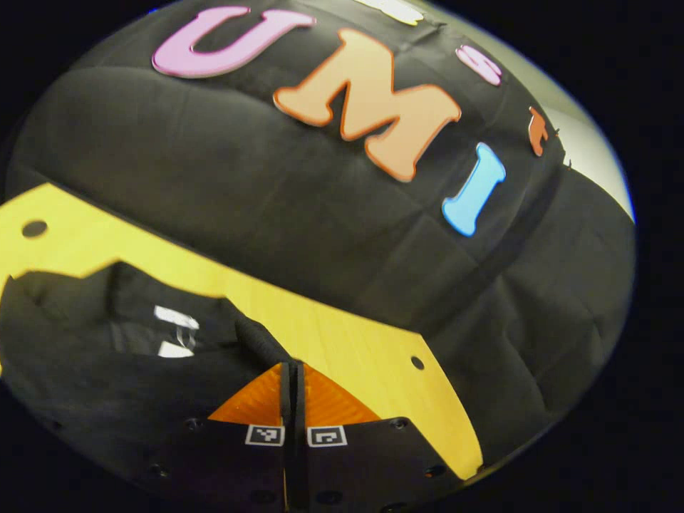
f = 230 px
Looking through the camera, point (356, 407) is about 8.3 cm away.
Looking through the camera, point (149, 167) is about 26.9 cm away.
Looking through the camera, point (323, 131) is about 35.4 cm away.
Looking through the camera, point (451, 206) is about 53.7 cm away.
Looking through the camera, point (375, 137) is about 38.6 cm away.
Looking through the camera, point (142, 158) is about 25.0 cm away.
